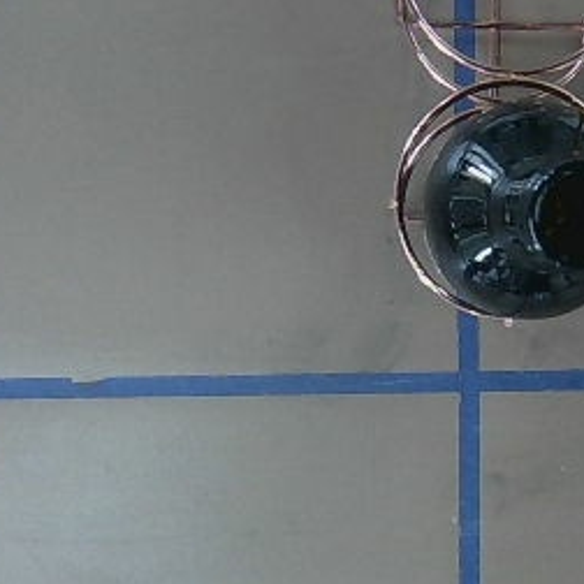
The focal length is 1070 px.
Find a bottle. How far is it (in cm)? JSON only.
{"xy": [534, 188], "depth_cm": 25.2}
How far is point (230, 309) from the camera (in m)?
0.50
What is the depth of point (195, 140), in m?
0.49
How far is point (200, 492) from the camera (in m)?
0.51
